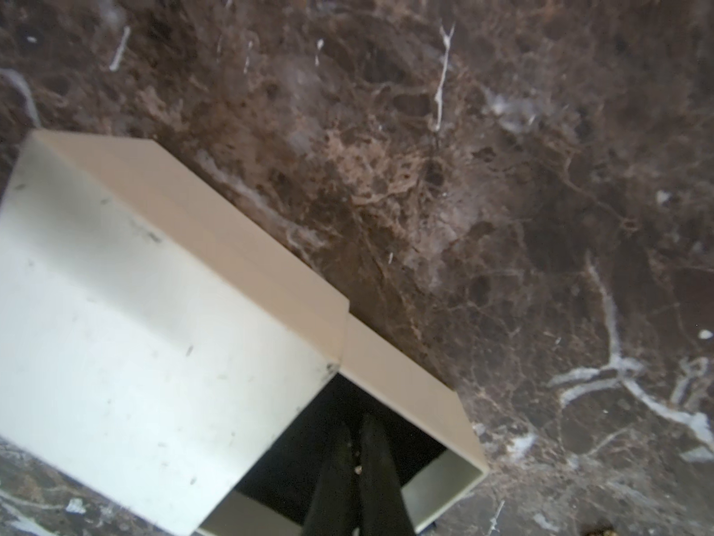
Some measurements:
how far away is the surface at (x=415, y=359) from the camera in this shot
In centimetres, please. 11.5 cm
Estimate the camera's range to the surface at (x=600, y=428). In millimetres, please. 123 mm
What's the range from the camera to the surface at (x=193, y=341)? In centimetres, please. 7.2 cm
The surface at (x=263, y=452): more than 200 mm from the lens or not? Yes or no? No
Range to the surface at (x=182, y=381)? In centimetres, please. 7.5 cm
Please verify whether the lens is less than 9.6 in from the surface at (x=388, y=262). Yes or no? Yes
